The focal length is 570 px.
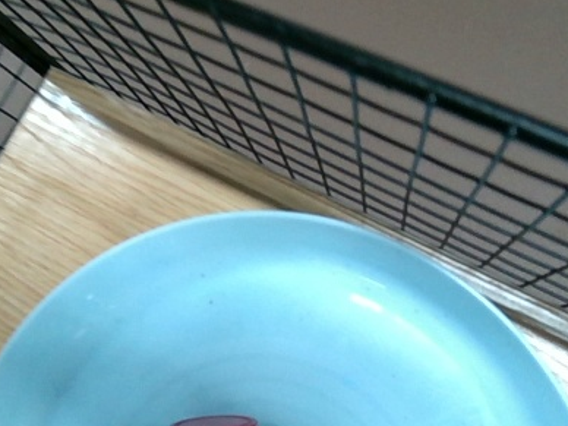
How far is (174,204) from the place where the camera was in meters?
0.191

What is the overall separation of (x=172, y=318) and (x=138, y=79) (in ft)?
0.249

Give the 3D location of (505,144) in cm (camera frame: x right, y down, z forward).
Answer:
(3.4, -1.0, 8.9)

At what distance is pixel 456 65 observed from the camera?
35.3 centimetres

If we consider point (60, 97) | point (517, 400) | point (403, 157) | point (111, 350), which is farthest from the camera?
point (403, 157)

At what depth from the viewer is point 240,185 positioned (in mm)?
190

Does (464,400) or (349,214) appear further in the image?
(349,214)

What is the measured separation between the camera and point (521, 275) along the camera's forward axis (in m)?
0.165

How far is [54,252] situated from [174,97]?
6.9 cm

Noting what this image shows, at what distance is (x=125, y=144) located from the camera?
19.8 cm

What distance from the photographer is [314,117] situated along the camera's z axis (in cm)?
36.6

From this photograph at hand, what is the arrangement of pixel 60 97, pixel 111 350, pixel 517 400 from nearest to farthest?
pixel 517 400 < pixel 111 350 < pixel 60 97

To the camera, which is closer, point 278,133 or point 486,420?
point 486,420

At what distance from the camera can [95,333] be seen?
17.3cm

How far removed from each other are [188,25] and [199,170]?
0.087 meters

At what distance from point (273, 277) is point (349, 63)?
93mm

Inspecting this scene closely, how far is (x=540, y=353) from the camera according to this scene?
163 mm

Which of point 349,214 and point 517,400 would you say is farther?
point 349,214

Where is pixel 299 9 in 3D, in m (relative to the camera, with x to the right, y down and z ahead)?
(0.009, -0.131, 0.377)

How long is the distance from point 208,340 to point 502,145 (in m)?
0.114

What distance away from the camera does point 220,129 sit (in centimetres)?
18.4

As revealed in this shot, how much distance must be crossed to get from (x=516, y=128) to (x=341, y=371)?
10.3 centimetres

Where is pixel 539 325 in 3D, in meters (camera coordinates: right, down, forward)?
(0.074, 0.033, 0.165)
